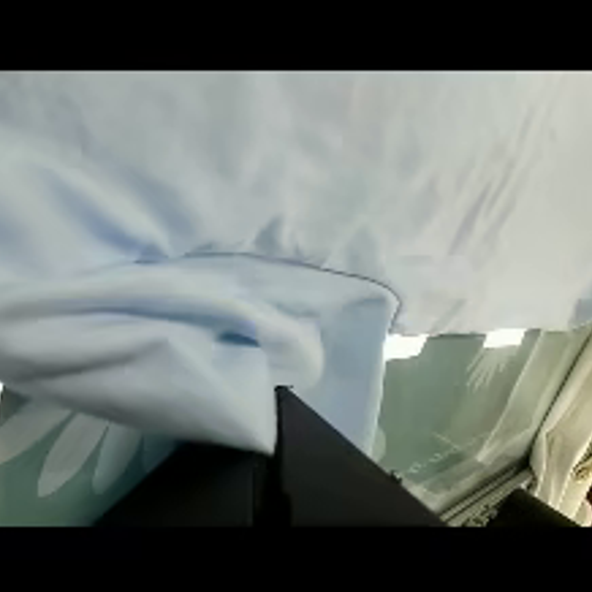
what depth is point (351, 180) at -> roughly 9.0 in
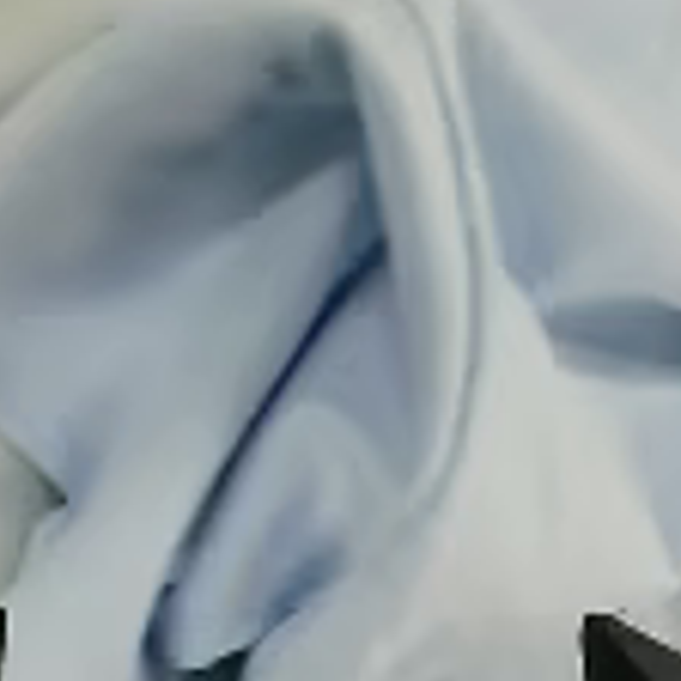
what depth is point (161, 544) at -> roughly 10.2 in
